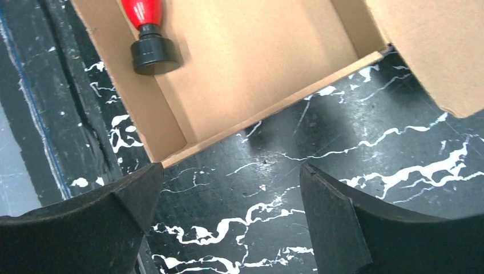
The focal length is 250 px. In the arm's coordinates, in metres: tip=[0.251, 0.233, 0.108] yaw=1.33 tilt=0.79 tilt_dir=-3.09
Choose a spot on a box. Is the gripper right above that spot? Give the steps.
Box: pixel (240, 68)
Spot straight below the gripper: (260, 146)
Offset right in the picture ≈ -0.019 m
Offset up in the picture ≈ 0.073 m
Picture right, in the arm's axes = (cos(yaw), sin(yaw)) = (cos(1.33), sin(1.33)) = (0.238, 0.971)
Picture up, in the arm's axes = (-sin(yaw), cos(yaw)) = (-0.971, 0.238)
Move = offset right × picture right + offset up × picture up = -0.019 × (0.238, 0.971) + 0.073 × (-0.971, 0.238) = (-0.075, -0.001) m
Target = tip + move = (0.251, 0.233) + (-0.075, -0.001) = (0.176, 0.232) m
Length of the move = √((-0.075)² + (-0.001)²) = 0.075 m
Lined up (within 0.02 m)? 0.075 ≥ 0.02, so no
